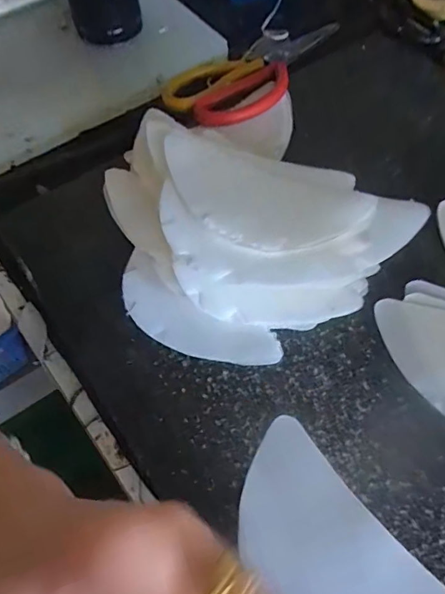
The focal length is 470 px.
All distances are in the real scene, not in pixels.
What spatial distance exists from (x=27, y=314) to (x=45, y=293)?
2.2 centimetres

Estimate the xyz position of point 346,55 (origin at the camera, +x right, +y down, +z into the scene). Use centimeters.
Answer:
(12.1, -22.7, 49.2)

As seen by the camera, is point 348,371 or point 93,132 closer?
point 348,371

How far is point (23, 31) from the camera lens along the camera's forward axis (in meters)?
0.541

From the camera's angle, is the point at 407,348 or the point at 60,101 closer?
the point at 407,348

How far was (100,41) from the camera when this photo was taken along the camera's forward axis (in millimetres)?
498

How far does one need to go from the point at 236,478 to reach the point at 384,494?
0.084 m

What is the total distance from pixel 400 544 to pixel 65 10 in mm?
623

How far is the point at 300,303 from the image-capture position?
11.48 inches

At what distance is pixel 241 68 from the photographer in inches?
18.75

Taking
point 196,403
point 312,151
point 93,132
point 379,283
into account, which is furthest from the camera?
point 93,132

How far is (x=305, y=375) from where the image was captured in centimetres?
28.9

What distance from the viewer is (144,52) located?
0.501 m

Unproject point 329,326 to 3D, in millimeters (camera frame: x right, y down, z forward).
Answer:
(71, 22, 308)

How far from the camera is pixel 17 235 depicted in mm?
368

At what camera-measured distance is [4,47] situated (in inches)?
20.84

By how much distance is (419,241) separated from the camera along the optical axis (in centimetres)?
34.1

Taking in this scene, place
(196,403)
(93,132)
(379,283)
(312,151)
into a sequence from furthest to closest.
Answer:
(93,132), (312,151), (379,283), (196,403)

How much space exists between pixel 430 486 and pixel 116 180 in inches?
11.81

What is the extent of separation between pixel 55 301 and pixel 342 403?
8.62 inches

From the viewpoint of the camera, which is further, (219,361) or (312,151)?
(312,151)

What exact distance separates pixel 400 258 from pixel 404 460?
144mm

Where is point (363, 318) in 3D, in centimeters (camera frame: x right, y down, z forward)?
(9.5, 1.6, 31.2)
